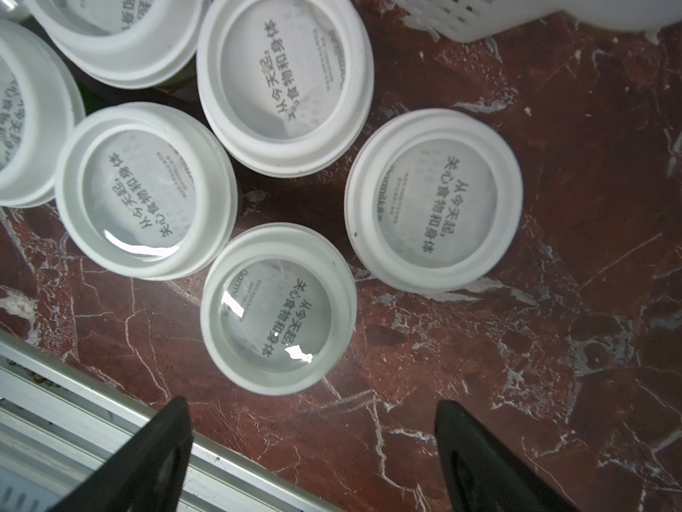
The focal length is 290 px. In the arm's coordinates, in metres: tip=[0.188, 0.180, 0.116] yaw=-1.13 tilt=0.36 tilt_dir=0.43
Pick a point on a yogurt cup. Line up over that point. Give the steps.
Yogurt cup: at (433, 201)
Spot straight below the gripper: (312, 365)
Gap right in the picture ≈ 0.053 m
Gap up in the picture ≈ 0.067 m
Picture right, in the arm's axes = (cos(yaw), sin(yaw)) = (cos(-1.13), sin(-1.13)) = (0.427, -0.904)
Picture up, in the arm's axes = (-sin(yaw), cos(yaw)) = (0.904, 0.427)
Move = gap right × picture right + gap up × picture up = 0.053 × (0.427, -0.904) + 0.067 × (0.904, 0.427) = (0.083, -0.019) m
New position = tip + move = (0.188, 0.180) + (0.083, -0.019) = (0.271, 0.161) m
Length of the move = √(0.083² + (-0.019)²) = 0.085 m
Lined up to begin with (within 0.02 m)? 0.085 ≥ 0.02, so no
